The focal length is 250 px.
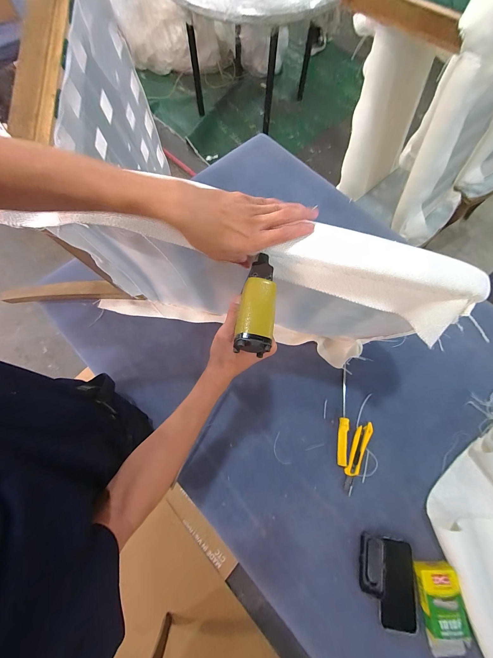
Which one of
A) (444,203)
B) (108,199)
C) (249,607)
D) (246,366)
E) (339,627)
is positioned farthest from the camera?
(444,203)

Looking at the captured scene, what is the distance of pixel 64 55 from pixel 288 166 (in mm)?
755

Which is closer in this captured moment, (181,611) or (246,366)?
(246,366)

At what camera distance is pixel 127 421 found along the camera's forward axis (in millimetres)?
491

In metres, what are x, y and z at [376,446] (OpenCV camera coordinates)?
(0.343, 0.309, 0.661)

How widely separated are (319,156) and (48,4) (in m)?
2.228

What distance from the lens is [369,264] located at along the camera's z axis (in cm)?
34.3

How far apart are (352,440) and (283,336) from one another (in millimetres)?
327

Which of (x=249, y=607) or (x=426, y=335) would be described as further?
(x=249, y=607)

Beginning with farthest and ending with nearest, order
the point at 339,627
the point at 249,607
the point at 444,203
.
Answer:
the point at 444,203
the point at 249,607
the point at 339,627

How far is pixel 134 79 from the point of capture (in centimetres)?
60.1

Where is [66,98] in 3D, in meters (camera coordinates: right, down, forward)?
(-0.276, -0.353, 0.384)

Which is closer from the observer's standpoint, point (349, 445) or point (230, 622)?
point (349, 445)

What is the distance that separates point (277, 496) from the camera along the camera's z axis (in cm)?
61.2

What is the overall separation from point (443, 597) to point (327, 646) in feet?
0.869

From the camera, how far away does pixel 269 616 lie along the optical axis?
106.6cm

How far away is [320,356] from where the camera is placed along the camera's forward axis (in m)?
0.712

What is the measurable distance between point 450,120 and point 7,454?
1280mm

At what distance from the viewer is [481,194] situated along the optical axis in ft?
4.437

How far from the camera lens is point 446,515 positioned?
619 millimetres

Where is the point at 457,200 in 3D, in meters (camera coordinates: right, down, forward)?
(1.055, -0.640, 1.252)

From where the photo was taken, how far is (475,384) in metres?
0.695

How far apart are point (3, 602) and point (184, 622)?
1.406 metres
